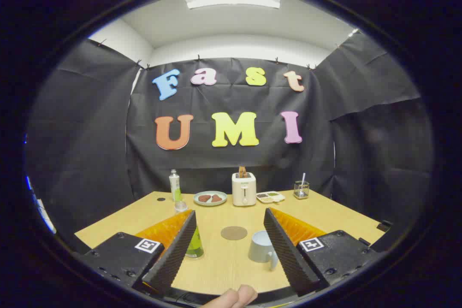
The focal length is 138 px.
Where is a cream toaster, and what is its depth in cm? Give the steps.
Pixel: (244, 189)
Opposite edges: (232, 189), (256, 189)
Size in the image = 256 - 232 = 24 px
Real size ~ 11.9 cm
Depth = focal length * real size / size in the image = 138 * 11.9 / 24 = 68.4 cm
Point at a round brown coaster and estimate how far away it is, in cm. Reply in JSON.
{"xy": [234, 232], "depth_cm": 41.8}
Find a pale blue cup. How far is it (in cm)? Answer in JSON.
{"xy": [262, 248], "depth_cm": 24.0}
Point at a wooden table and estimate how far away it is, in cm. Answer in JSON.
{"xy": [338, 214], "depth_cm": 40.1}
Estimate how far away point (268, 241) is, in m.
0.254
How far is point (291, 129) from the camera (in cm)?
101.1
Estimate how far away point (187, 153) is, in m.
0.971
